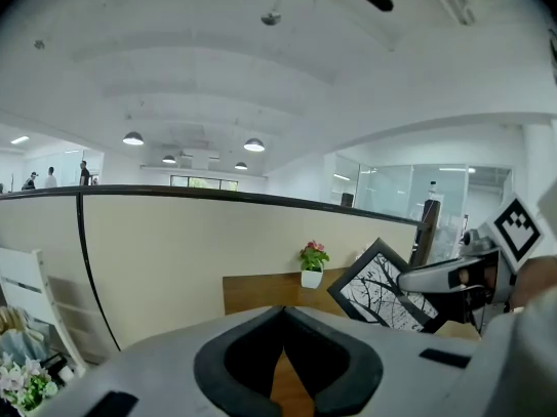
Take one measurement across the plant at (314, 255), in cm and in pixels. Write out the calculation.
True span ≈ 9.5 cm
Endpoints: (312, 270), (316, 241)
Span in pixels = √((316 - 312)² + (270 - 241)²) = 29 px
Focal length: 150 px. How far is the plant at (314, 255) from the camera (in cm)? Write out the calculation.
Distance from the camera = focal length × true span / span in pixels = 150 × 9.5 / 29 = 49.1 cm
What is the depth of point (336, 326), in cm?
7.4
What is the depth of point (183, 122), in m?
3.53
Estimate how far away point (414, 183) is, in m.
2.79
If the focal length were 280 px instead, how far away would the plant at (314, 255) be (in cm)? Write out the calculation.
Distance from the camera = focal length × true span / span in pixels = 280 × 9.5 / 29 = 91.7 cm
